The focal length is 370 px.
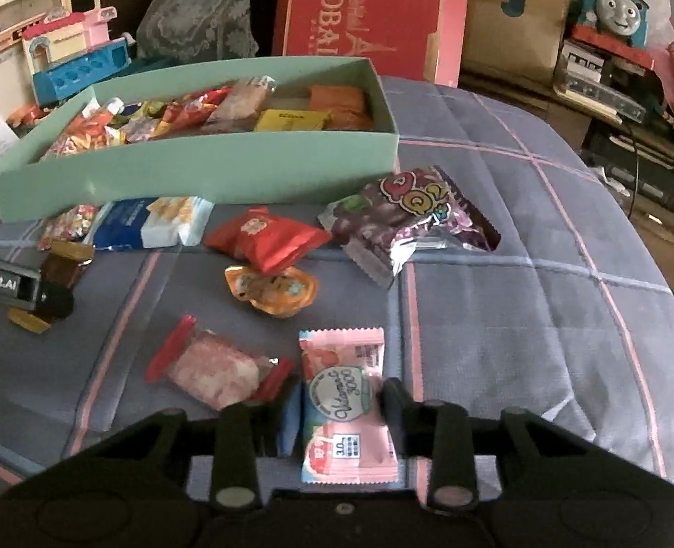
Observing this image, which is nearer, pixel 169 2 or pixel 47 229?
pixel 47 229

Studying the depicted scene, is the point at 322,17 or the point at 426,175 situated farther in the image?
the point at 322,17

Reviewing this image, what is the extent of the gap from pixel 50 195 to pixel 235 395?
0.254 m

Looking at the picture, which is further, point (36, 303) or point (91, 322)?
point (91, 322)

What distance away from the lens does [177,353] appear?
17.1 cm

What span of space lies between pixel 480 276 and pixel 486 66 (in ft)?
2.022

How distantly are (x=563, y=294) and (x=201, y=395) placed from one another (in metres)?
0.224

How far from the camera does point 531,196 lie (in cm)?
29.3

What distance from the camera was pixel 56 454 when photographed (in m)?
0.130

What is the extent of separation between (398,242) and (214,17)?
39.57 inches

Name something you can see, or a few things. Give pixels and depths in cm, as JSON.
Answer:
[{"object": "pink packet", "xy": [344, 403], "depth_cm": 12.8}, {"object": "pink candy", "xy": [214, 368], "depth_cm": 15.9}, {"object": "purple gummy bag", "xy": [409, 214], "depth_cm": 22.2}, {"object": "red carton", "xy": [369, 19], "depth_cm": 53.5}, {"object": "green box", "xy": [209, 169], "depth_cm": 24.5}, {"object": "red packet", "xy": [269, 239], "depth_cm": 21.3}]

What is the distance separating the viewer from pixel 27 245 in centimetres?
23.5

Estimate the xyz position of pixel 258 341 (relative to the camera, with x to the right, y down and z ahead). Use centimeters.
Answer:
(-4.0, 3.4, 18.5)

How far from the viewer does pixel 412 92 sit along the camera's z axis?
0.469 m

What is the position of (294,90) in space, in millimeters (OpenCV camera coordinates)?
(-53, -227, 419)

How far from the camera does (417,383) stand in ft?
0.559

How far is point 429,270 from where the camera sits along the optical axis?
0.223 m

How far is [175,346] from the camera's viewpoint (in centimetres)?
17.6
